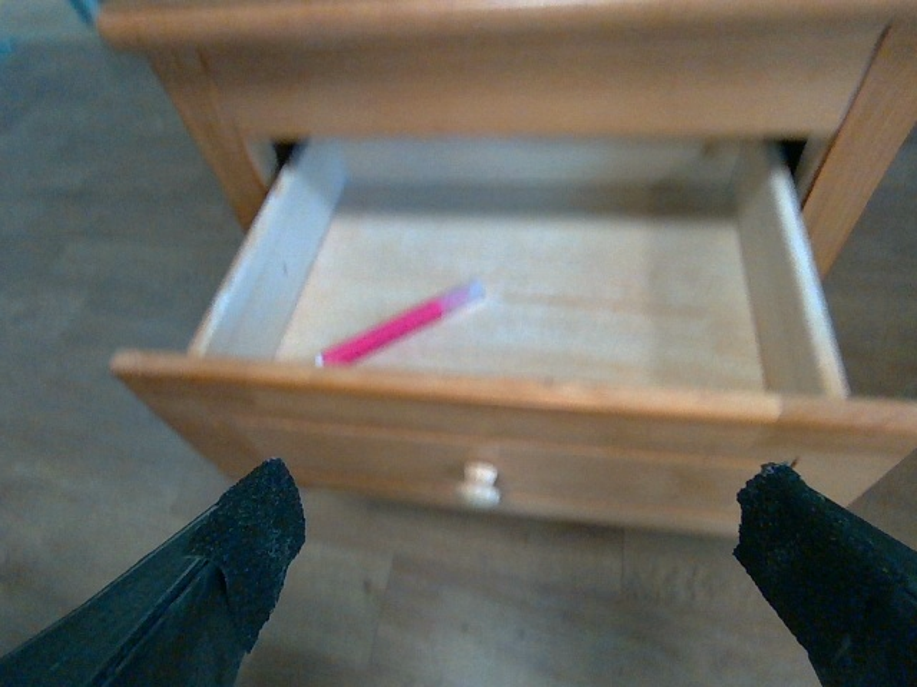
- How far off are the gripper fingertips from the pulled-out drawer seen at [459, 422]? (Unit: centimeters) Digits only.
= 17.1
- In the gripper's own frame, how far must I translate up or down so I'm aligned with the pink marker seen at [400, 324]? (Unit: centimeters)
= down: 12.1
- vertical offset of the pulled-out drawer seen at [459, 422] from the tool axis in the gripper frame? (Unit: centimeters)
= down: 9.6
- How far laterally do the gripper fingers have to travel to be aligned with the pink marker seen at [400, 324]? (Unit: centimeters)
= left: 5.2
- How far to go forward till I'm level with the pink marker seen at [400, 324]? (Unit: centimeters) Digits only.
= 29.2
